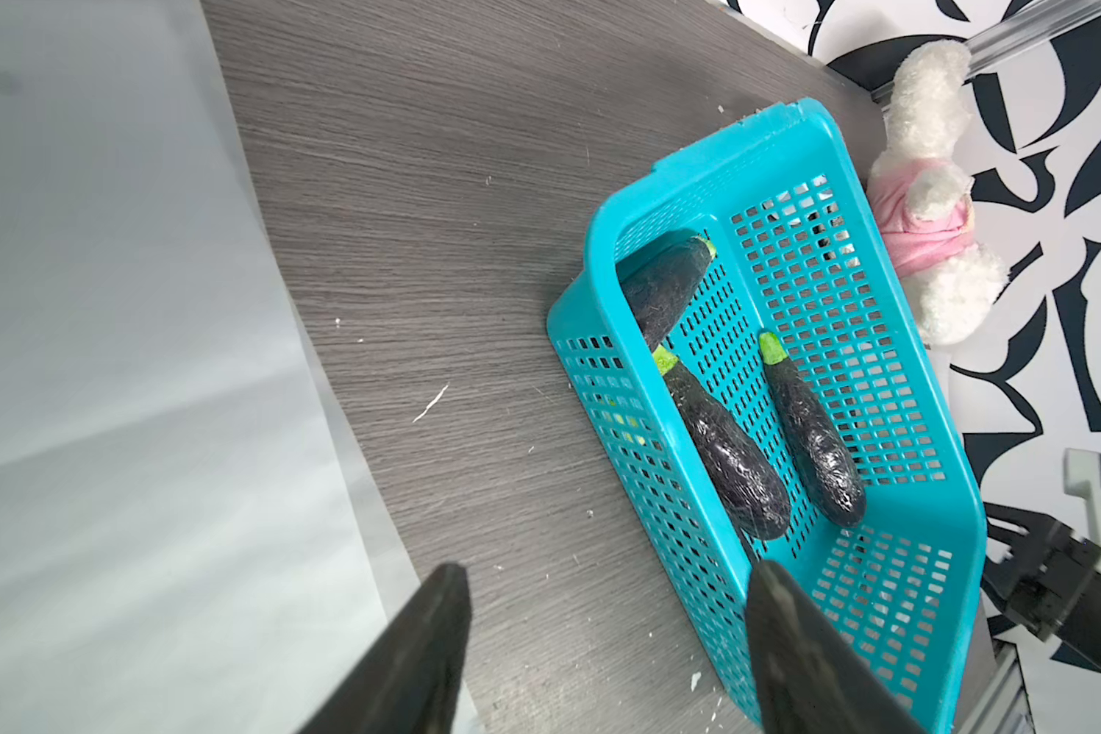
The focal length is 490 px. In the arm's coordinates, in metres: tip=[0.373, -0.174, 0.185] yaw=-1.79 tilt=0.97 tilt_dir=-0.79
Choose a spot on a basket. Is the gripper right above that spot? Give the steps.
Basket: pixel (966, 536)
Spot straight below the gripper: (375, 526)
Error right in the picture ≈ 0.403 m
Error up in the picture ≈ -0.024 m
Picture right, in the arm's axes = (cos(yaw), sin(yaw)) = (cos(-1.79), sin(-1.79)) = (-0.217, -0.976)
Picture up, in the arm's axes = (-sin(yaw), cos(yaw)) = (0.976, -0.217)
Move = error right × picture right + error up × picture up = 0.403 × (-0.217, -0.976) + (-0.024) × (0.976, -0.217) = (-0.111, -0.388) m
Target = tip + move = (0.373, -0.174) + (-0.111, -0.388) = (0.262, -0.562) m
Distance to move = √((-0.111)² + (-0.388)²) = 0.404 m
Lined up (within 0.02 m)? 0.404 ≥ 0.02, so no
